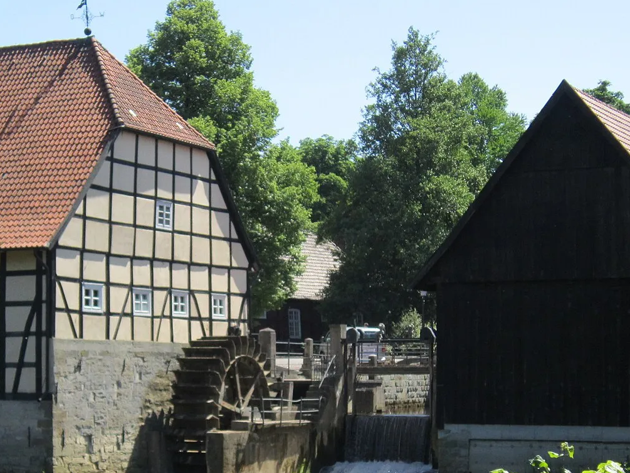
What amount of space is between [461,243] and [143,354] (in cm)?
707

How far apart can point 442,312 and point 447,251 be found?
985 mm

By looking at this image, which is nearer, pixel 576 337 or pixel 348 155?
pixel 576 337

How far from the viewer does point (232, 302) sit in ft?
88.6

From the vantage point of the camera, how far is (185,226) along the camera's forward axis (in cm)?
2537

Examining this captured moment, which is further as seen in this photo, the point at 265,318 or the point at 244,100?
the point at 265,318

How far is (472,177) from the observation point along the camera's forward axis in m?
39.7

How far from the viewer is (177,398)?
23993 millimetres

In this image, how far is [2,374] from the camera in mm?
21871

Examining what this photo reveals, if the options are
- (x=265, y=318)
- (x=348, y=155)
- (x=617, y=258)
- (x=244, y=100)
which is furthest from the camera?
(x=348, y=155)

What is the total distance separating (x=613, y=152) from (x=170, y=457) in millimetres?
10269

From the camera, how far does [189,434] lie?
23.6 meters

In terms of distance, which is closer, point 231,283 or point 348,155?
point 231,283

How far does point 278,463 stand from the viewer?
24.6 m

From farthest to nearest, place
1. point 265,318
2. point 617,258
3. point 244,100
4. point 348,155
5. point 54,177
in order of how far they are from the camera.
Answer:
1. point 348,155
2. point 265,318
3. point 244,100
4. point 54,177
5. point 617,258

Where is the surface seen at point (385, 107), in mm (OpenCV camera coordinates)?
(2178, -3989, 40731)

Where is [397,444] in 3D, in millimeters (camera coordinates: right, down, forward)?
(1642, 4164, 25962)

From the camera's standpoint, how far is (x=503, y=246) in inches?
764

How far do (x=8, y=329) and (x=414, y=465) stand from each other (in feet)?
27.5

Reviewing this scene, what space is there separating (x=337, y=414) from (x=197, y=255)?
14.7 ft

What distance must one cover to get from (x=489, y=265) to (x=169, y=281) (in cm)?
756

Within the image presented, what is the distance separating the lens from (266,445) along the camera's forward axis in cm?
2415

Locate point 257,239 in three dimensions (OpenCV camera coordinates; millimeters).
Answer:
(-1509, 90, 33828)
